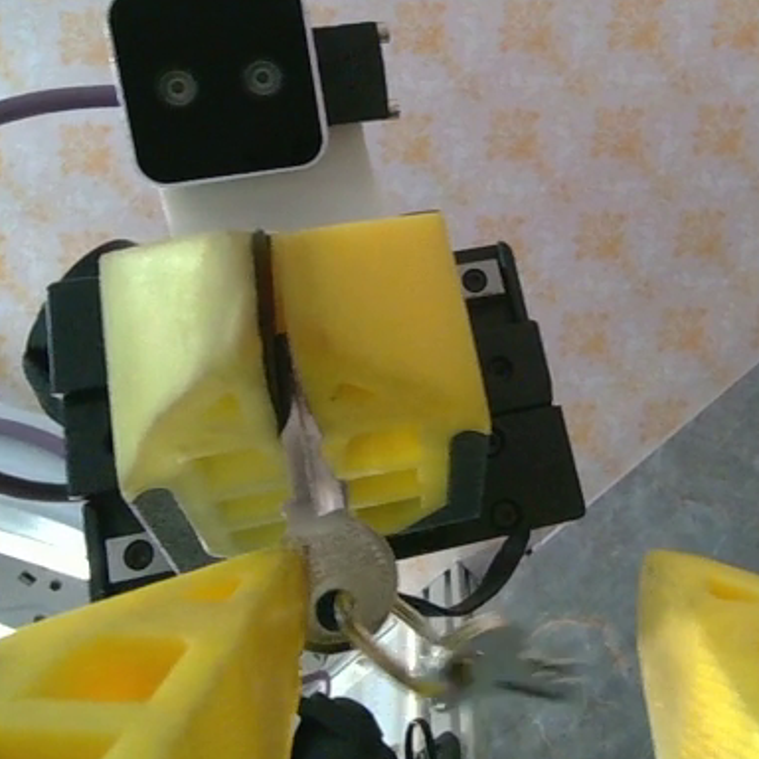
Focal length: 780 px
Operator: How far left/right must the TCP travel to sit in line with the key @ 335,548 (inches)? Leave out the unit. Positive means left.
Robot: +0.8
